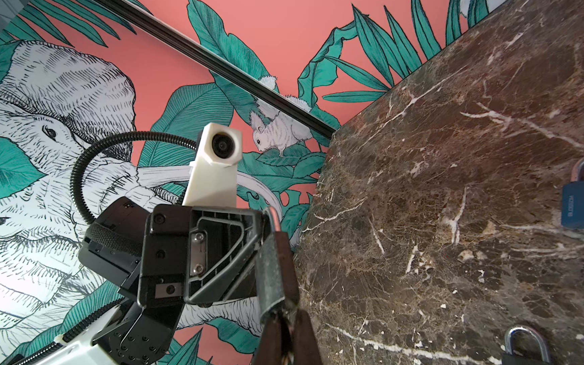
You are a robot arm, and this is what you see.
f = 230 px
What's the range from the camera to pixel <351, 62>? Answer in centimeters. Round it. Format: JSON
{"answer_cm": 60}

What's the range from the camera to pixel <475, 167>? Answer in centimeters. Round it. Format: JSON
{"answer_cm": 30}

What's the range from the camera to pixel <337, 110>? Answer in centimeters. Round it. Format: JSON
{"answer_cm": 77}

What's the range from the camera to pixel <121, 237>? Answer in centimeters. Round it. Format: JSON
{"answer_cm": 21}

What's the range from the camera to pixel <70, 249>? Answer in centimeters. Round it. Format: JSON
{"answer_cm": 54}

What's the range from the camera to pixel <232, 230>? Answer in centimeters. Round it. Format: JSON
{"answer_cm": 17}

